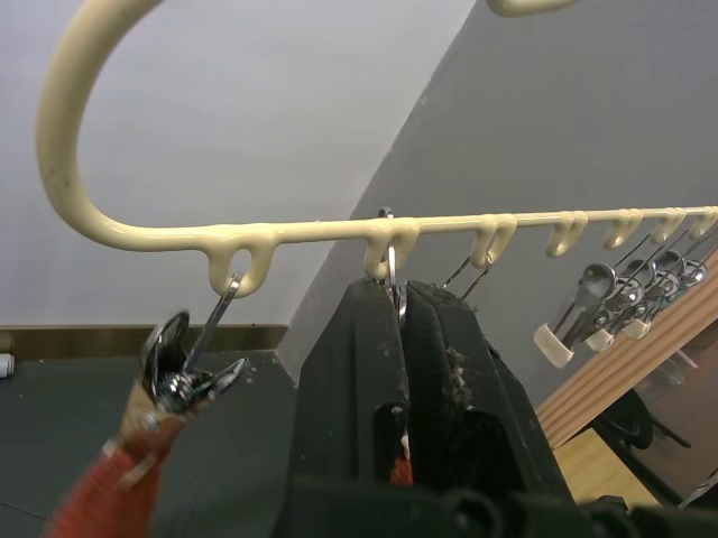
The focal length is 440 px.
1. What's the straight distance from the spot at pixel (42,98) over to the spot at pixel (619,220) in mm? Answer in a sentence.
The straight-line distance between the spot at pixel (42,98) and the spot at pixel (619,220) is 188 mm.
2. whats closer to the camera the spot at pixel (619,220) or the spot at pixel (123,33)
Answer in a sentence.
Between the spot at pixel (619,220) and the spot at pixel (123,33), the lens is nearest to the spot at pixel (123,33).
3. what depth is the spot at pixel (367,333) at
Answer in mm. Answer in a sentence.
The spot at pixel (367,333) appears at a camera distance of 74 mm.
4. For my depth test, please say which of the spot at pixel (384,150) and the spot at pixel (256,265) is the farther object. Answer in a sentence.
For the spot at pixel (384,150) versus the spot at pixel (256,265), the deeper object is the spot at pixel (384,150).
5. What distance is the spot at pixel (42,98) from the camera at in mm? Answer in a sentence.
The range from the camera to the spot at pixel (42,98) is 79 mm.
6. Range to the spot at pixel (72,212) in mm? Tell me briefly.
The spot at pixel (72,212) sits 86 mm from the camera.
